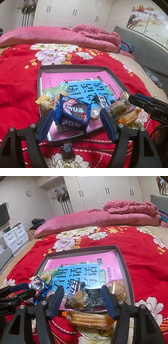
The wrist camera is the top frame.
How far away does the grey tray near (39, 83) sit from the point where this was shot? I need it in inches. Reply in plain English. The estimated depth of the grey tray near (39, 83) from the camera is 7.6 inches.
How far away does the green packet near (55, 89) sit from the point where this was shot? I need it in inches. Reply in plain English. The estimated depth of the green packet near (55, 89) from the camera is 8.3 inches.
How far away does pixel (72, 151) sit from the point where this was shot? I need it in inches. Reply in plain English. The estimated depth of pixel (72, 151) from the camera is 4.2 inches.
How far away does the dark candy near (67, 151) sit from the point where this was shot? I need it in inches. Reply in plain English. The estimated depth of the dark candy near (67, 151) from the camera is 4.0 inches.
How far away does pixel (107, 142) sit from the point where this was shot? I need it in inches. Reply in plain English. The estimated depth of pixel (107, 142) from the camera is 5.8 inches.
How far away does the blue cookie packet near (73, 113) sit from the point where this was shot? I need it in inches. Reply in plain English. The estimated depth of the blue cookie packet near (73, 113) from the camera is 5.0 inches.
